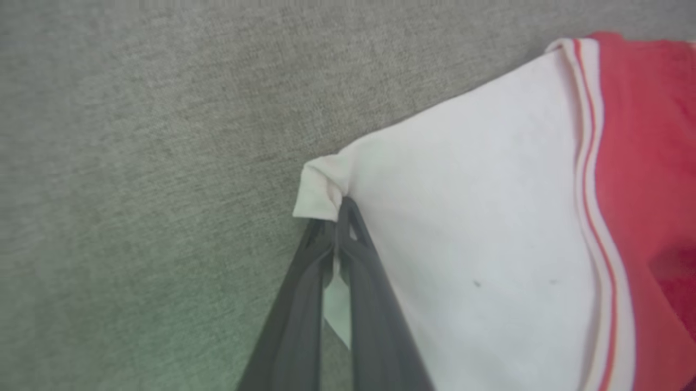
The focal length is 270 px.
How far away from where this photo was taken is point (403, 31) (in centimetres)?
9.7

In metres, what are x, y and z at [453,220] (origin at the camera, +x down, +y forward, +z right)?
(0.012, 0.099, 0.040)

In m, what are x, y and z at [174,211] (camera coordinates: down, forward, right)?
(0.008, 0.087, -0.056)

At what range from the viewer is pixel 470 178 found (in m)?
0.100

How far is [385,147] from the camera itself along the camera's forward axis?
3.73 inches

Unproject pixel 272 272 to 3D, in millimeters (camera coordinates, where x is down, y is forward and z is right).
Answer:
(30, 92, -25)

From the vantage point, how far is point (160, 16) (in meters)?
0.086

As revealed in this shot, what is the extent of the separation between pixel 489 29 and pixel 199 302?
0.483 ft

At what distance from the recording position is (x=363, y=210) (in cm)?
9.4

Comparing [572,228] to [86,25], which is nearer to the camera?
[86,25]

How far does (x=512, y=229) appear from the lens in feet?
0.337

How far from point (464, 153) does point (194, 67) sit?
0.327 feet

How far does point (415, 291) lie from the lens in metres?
0.098

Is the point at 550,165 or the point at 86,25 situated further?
the point at 550,165

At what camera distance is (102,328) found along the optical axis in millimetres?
85

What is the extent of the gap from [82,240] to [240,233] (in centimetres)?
5.1

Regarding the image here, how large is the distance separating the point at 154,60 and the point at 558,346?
0.186 m

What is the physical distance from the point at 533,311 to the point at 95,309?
0.161m

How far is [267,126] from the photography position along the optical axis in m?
0.090

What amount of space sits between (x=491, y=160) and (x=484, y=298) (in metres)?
0.054
